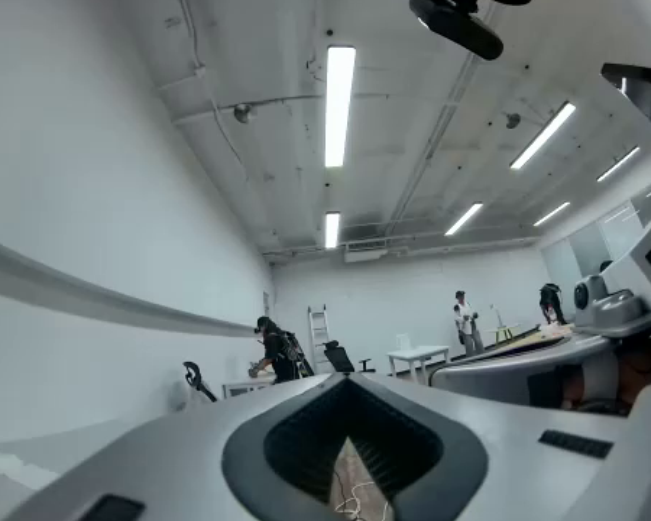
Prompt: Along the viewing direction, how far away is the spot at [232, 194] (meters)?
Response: roughly 2.9 m

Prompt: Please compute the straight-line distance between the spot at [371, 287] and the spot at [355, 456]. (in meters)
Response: roughly 3.7 m

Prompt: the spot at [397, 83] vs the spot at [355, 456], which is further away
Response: the spot at [397, 83]

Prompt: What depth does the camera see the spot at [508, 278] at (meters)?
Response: roughly 4.7 m

